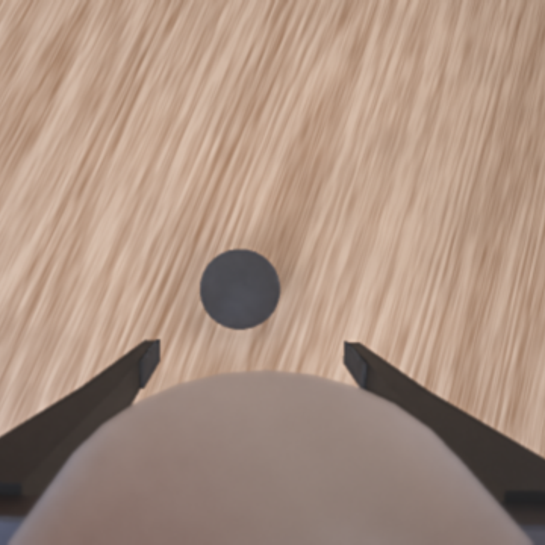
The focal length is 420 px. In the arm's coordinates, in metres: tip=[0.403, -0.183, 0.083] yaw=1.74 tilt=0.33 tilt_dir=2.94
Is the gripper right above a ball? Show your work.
Ball: pixel (239, 289)
Spot straight below the gripper: (235, 349)
Error right in the picture ≈ -0.002 m
Error up in the picture ≈ 0.029 m
Picture right, in the arm's axes = (cos(yaw), sin(yaw)) = (cos(1.74), sin(1.74)) = (-0.168, 0.986)
Picture up, in the arm's axes = (-sin(yaw), cos(yaw)) = (-0.986, -0.168)
Move = error right * picture right + error up * picture up = -0.002 * (-0.168, 0.986) + 0.029 * (-0.986, -0.168) = (-0.028, -0.007) m
Goal = tip + move = (0.403, -0.183) + (-0.028, -0.007) = (0.375, -0.190) m
Distance to move = sqrt((-0.028)^2 + (-0.007)^2) = 0.029 m
Lined up (within 0.02 m)? 0.029 >= 0.02, so no
